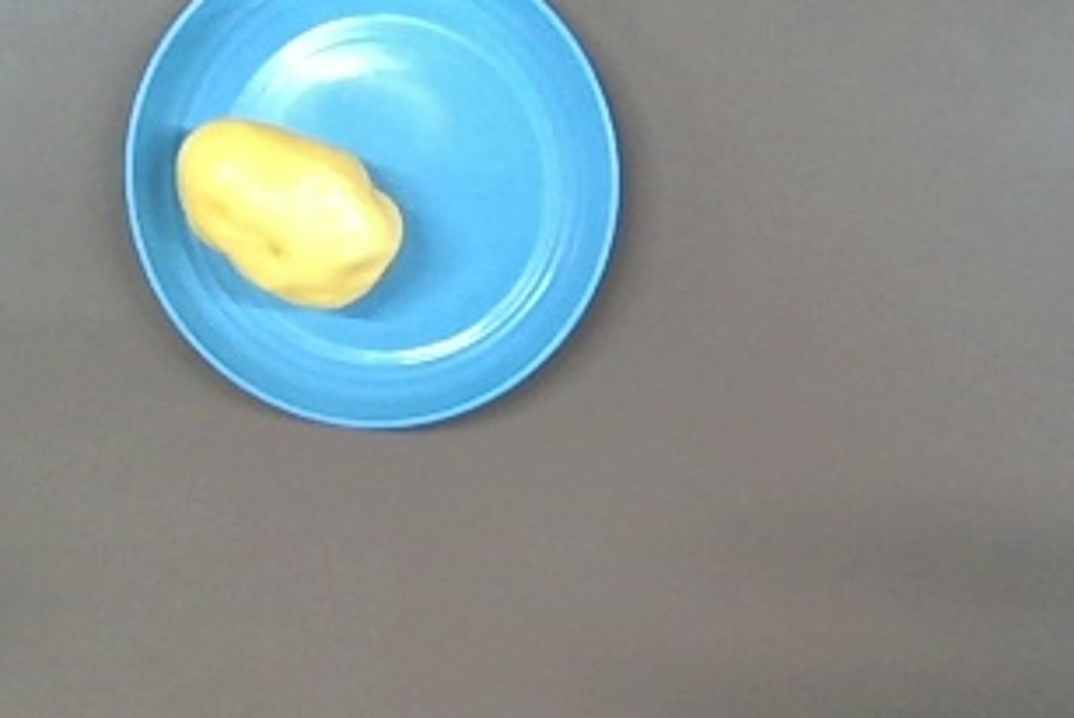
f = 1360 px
<question>If a lid made to fit the potato were put over the plate located at <509, 274>, would it be too small?</question>
<answer>yes</answer>
<question>Which of the plate located at <509, 274> or the potato would a compact lightbox less easily hold for photographing?</question>
<answer>the plate</answer>
